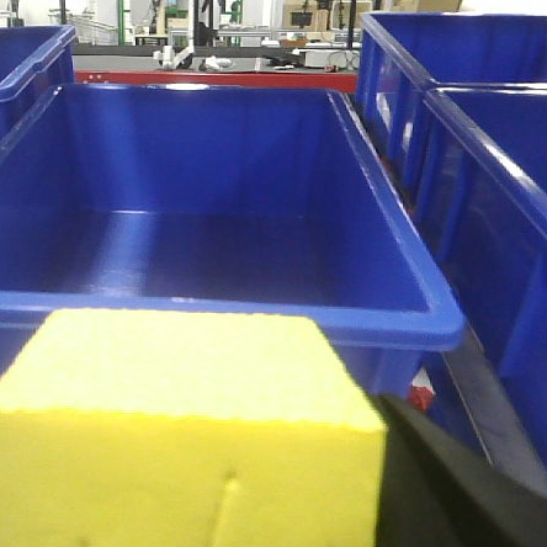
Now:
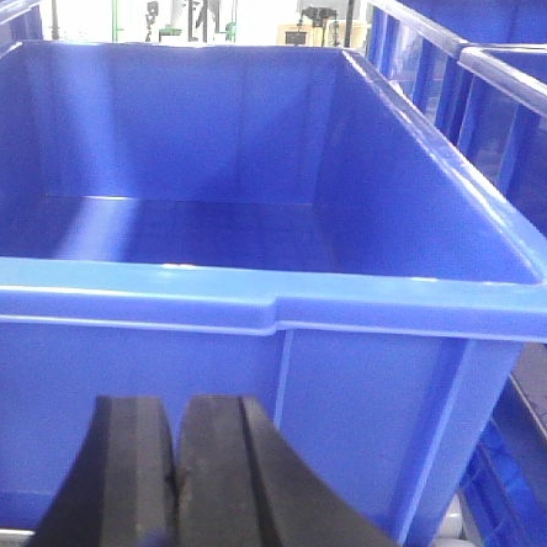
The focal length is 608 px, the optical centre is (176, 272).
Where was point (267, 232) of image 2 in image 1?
[266, 243]
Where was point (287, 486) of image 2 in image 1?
on the gripper
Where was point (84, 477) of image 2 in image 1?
on the gripper
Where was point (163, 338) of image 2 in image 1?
hidden
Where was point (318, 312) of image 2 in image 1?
hidden
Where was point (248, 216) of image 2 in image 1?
[250, 228]
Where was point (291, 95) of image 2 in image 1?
[285, 129]
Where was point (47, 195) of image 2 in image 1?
[81, 210]
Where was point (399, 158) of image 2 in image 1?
[362, 200]
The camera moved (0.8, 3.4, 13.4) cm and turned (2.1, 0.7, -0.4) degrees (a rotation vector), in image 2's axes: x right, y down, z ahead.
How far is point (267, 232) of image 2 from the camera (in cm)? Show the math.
Match in image 1: (266, 243)
Lens distortion: small
With the camera's turn undone = (266, 243) rotated by (-2.1, -0.7, 0.4) degrees = (258, 266)
Disparity in y = 266 − 232 = 34 px
Pixels from centre = 266 − 272 = -6 px
Depth = (focal length × move down − pixels from centre × move ahead) / disparity = (608 × 3.4 − (-6) × 13.4) / 34 = (2067.2 − (-80.4)) / 34 = 2147.6 / 34 = 63.2 cm
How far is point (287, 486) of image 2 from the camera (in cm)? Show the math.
Match in image 1: it moves with the camera, so can't triangulate
Estimated depth ≈ 8.3 cm
